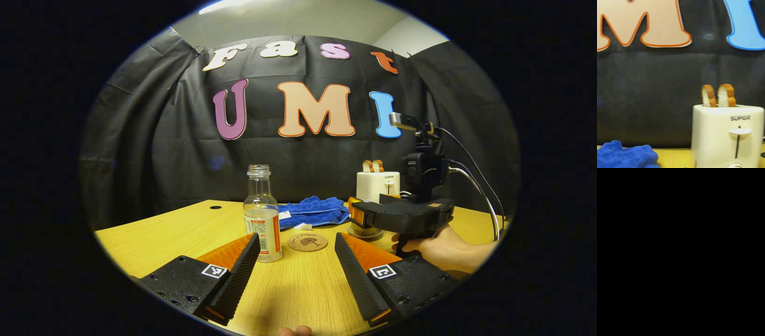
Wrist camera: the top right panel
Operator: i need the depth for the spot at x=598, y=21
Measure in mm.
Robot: Roughly 435 mm from the viewpoint.
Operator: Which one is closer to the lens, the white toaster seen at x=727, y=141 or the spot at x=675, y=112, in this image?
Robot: The white toaster seen at x=727, y=141.
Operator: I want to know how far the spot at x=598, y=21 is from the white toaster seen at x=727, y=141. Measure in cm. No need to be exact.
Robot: Looks like 52 cm.
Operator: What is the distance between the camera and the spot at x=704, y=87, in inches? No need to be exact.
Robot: I'd estimate 15 in.
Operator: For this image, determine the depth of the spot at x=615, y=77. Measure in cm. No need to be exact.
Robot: Maybe 46 cm.
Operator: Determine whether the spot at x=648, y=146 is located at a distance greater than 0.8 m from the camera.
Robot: Nope.
